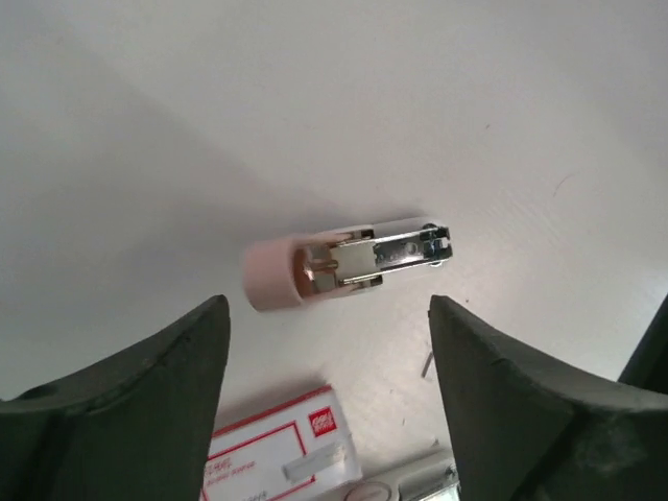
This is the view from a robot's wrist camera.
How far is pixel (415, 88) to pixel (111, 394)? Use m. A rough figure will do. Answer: Estimated: 0.19 meters.
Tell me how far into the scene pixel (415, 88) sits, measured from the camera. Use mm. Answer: It's about 212 millimeters away.
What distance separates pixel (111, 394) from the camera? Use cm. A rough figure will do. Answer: The depth is 7 centimeters.
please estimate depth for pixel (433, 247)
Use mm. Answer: Its depth is about 200 millimeters.
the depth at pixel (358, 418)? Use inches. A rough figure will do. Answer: Its depth is about 8 inches.
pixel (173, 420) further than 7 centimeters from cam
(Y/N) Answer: Y
